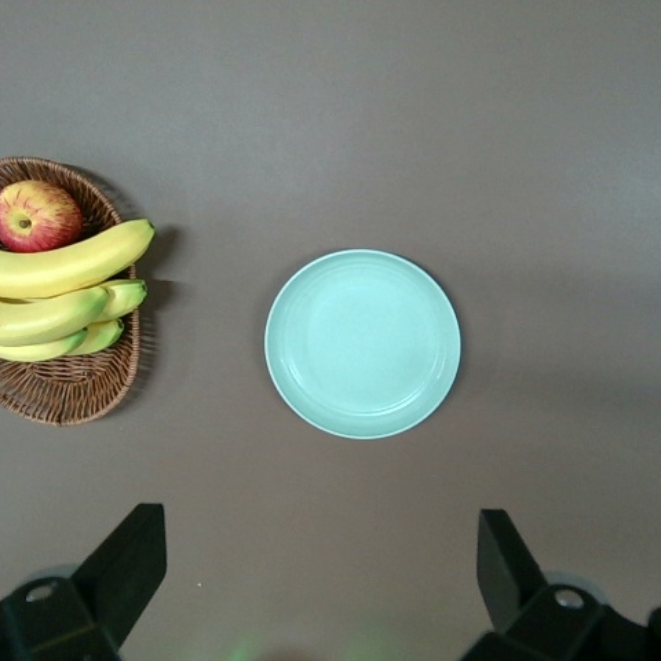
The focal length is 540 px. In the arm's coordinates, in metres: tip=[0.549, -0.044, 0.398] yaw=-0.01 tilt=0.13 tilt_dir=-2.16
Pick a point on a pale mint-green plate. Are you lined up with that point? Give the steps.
Pale mint-green plate: pixel (361, 329)
Spot straight below the gripper: (374, 319)
Error right in the picture ≈ -0.014 m
Error up in the picture ≈ -0.011 m
Picture right, in the arm's axes = (cos(yaw), sin(yaw)) = (cos(-0.01), sin(-0.01)) = (1.000, -0.010)
Picture up, in the arm's axes = (-sin(yaw), cos(yaw)) = (0.010, 1.000)
Move = error right * picture right + error up * picture up = -0.014 * (1.000, -0.010) + (-0.011) * (0.010, 1.000) = (-0.014, -0.011) m
New position = tip + move = (0.549, -0.044) + (-0.014, -0.011) = (0.535, -0.055) m
Length of the move = sqrt((-0.014)^2 + (-0.011)^2) = 0.018 m
Lined up (within 0.02 m)? 0.018 < 0.02, so yes
